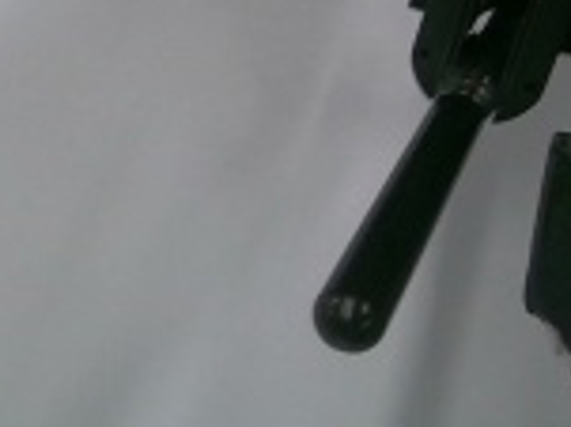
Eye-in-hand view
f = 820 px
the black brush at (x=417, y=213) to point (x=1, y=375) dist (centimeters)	12.2
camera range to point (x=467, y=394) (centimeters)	23.0
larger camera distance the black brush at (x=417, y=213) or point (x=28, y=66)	point (x=28, y=66)
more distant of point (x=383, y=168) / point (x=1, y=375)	point (x=383, y=168)
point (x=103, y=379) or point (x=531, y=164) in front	point (x=103, y=379)
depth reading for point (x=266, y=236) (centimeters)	24.7
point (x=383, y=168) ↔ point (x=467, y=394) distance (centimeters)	7.2
